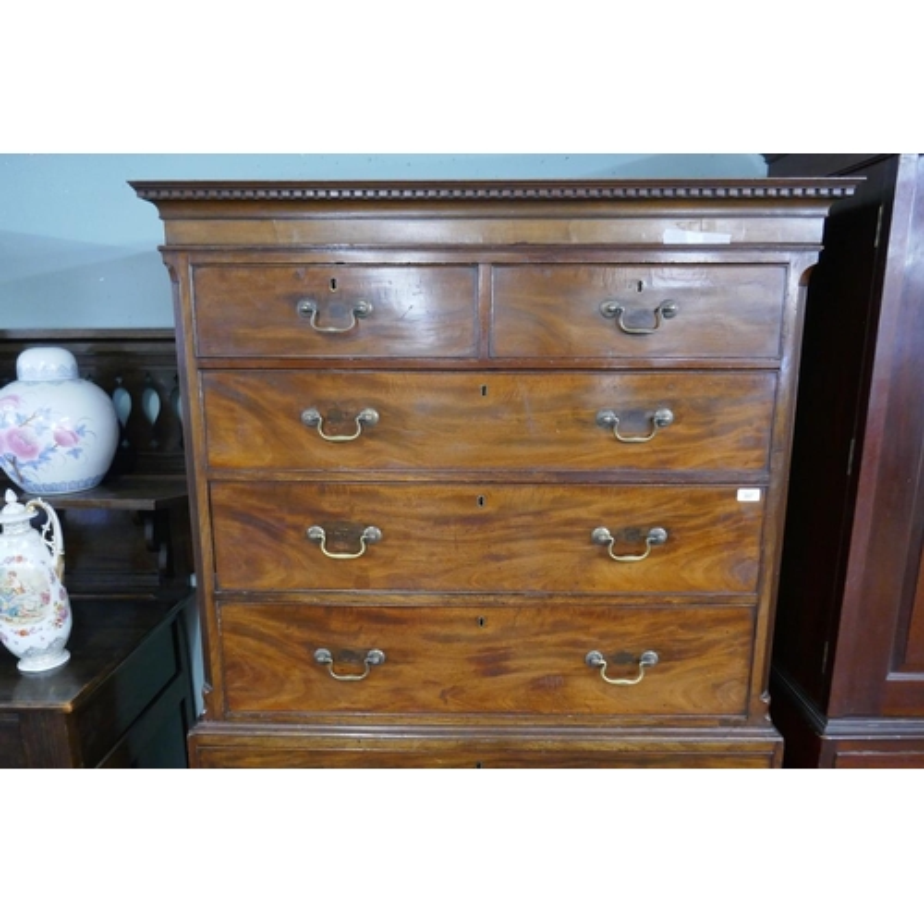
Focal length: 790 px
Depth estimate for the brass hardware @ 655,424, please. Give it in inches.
The brass hardware @ 655,424 sits about 51.6 in away.
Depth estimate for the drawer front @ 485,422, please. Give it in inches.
The drawer front @ 485,422 sits about 52.1 in away.
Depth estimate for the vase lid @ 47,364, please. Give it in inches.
The vase lid @ 47,364 sits about 60.9 in away.
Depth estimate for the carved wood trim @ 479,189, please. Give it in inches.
The carved wood trim @ 479,189 sits about 48.7 in away.
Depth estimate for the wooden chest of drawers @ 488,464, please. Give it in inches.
The wooden chest of drawers @ 488,464 sits about 52.6 in away.
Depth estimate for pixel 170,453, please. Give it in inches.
Pixel 170,453 sits about 69.4 in away.
